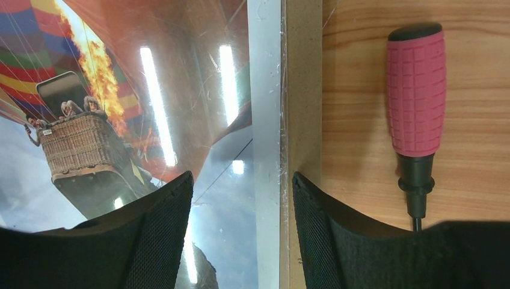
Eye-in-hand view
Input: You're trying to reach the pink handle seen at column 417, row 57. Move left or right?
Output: right
